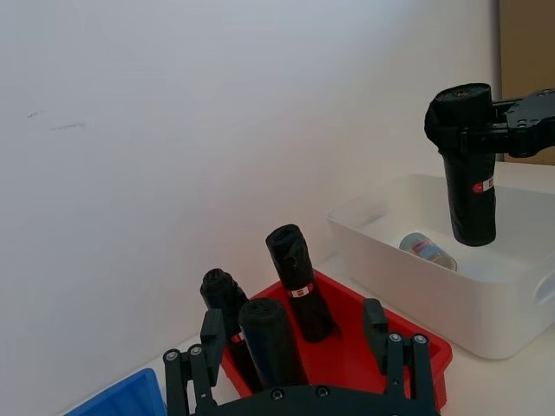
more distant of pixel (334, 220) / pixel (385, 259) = Pixel (334, 220)
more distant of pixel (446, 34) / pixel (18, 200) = Pixel (446, 34)
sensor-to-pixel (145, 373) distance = 0.385 metres
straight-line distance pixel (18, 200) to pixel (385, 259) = 0.446 metres
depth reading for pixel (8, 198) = 0.392 metres
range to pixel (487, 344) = 0.341 metres
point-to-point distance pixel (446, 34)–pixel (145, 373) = 0.767 metres
